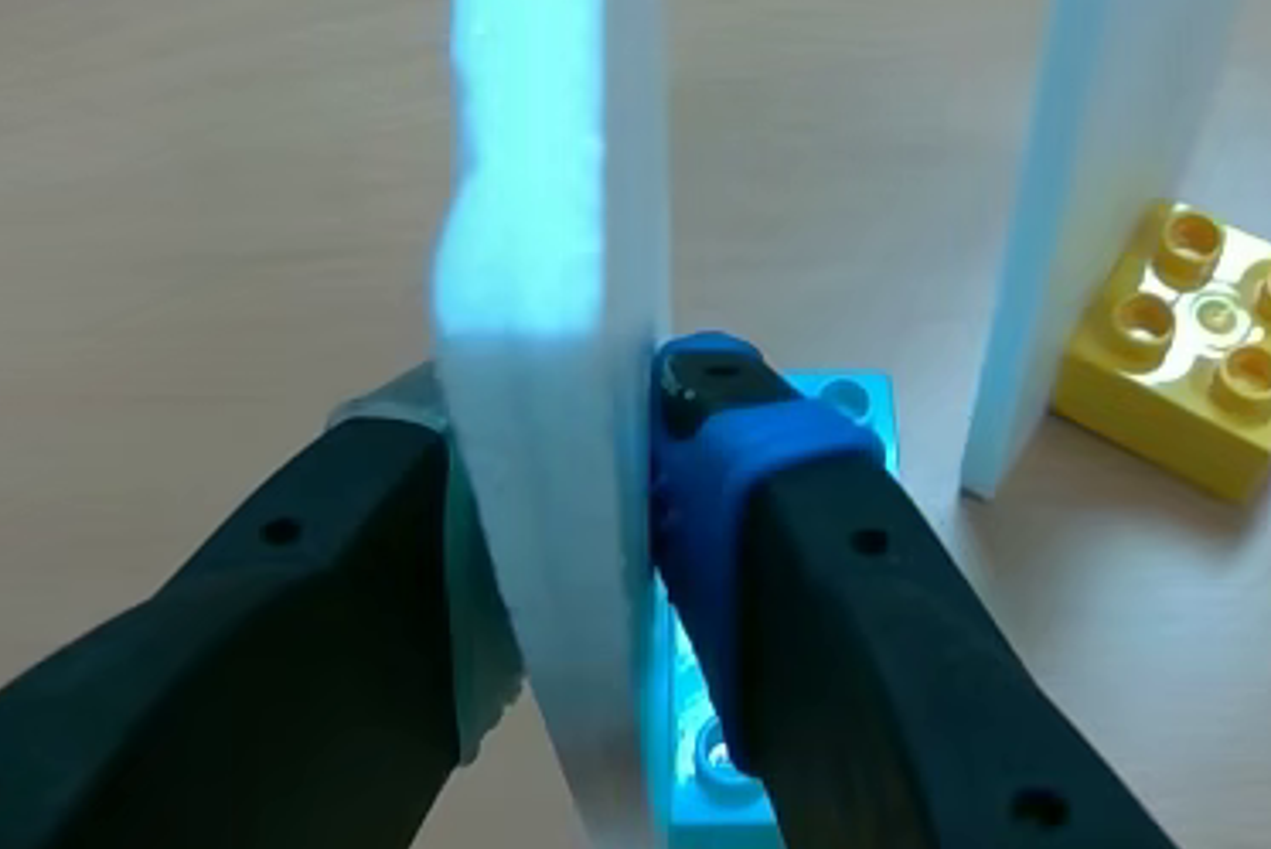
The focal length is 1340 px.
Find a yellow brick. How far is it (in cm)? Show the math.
Location: (1204, 342)
Opposite edges: (1145, 455), (1255, 236)
Apparent size = sqrt((1255 - 1145)^2 + (455 - 236)^2) = 245 px
Real size: about 3.6 cm
Distance from the camera = focal length * real size / apparent size = 1340 * 3.6 / 245 = 19.7 cm
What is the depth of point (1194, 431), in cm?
19.2
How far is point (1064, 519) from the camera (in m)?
0.205
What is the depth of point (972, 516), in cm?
20.7
